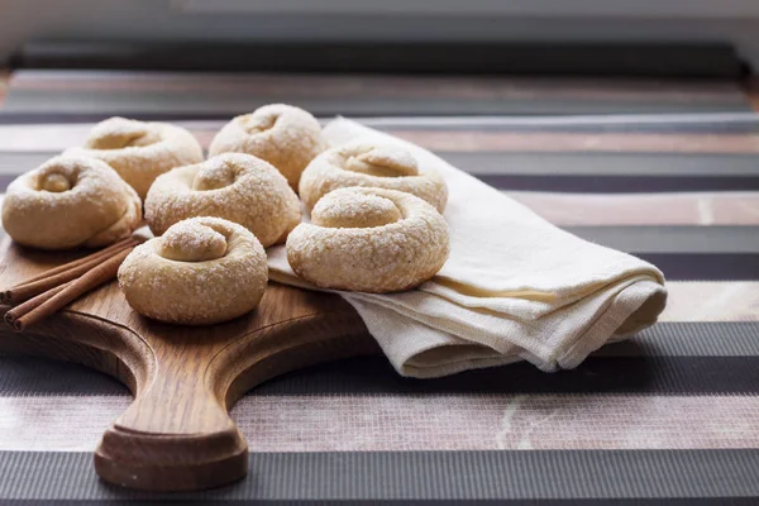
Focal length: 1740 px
Q1. Does the cutting board handle near [172, 439] have a width larger than 12 centimeters? Reply YES or NO.
A1. NO

Q2. Who's farther from the camera here, the folded cloth near [500, 285] or the cutting board handle near [172, 439]?
A2. folded cloth

Q3. What's the depth to the rolled dough cookie near [370, 242]? (Unit: centimeters) Just the number.
A3. 74

